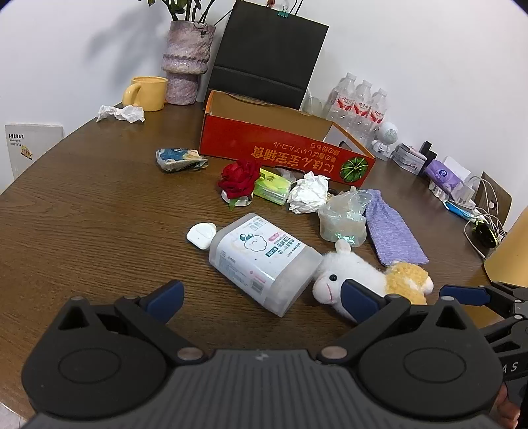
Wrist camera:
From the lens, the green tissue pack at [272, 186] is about 32.9 cm away.
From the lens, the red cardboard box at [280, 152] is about 40.4 cm away.
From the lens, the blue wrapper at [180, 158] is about 31.8 cm away.
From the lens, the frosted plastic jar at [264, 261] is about 18.9 cm away.
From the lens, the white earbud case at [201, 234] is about 23.4 cm away.
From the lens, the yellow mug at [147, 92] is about 47.3 cm away.
